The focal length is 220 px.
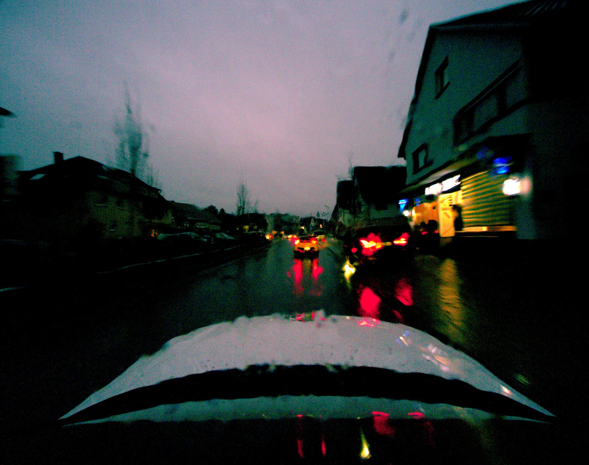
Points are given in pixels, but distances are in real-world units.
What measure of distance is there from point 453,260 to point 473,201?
2.38m

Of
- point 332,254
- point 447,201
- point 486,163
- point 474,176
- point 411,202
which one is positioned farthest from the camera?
point 332,254

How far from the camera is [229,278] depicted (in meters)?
7.53

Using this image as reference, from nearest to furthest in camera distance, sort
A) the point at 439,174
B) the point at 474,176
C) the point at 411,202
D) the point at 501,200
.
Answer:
the point at 501,200, the point at 474,176, the point at 439,174, the point at 411,202

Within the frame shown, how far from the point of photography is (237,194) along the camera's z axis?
21.4 m

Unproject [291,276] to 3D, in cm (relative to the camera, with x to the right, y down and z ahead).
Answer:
(-25, 158, 780)

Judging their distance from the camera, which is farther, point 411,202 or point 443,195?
point 411,202

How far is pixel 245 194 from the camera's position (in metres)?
21.8

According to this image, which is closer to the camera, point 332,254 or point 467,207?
point 467,207

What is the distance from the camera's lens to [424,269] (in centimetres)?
780

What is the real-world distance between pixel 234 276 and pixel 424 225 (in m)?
10.5

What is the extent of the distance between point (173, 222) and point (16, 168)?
40398mm

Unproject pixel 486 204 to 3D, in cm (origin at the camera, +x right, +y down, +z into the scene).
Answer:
(662, -92, 777)

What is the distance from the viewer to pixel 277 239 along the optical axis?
5372 centimetres

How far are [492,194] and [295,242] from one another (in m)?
10.7

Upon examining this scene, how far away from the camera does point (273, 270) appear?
29.5 feet

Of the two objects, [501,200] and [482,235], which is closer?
[501,200]

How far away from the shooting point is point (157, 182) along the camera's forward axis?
15301mm

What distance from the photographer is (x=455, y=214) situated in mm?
9334

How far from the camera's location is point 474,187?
8344 mm

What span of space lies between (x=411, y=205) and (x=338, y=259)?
587cm

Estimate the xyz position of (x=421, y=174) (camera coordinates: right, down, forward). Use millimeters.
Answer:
(6789, -3106, 12164)

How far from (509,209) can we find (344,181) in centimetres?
843
